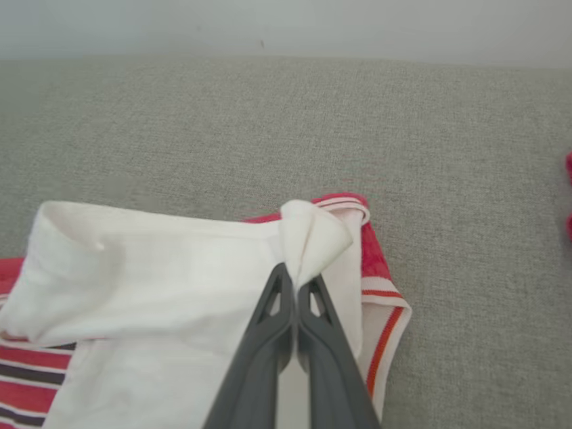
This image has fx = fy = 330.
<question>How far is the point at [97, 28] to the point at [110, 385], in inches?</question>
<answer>22.5 in</answer>
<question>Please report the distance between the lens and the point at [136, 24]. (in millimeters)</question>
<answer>501 mm</answer>
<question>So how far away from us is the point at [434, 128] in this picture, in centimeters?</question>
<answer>21.0 cm</answer>
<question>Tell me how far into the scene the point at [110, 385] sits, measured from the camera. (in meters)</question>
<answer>0.135 m</answer>
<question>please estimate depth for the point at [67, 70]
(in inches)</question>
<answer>12.0 in</answer>
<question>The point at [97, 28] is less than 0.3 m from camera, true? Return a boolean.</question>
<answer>false</answer>
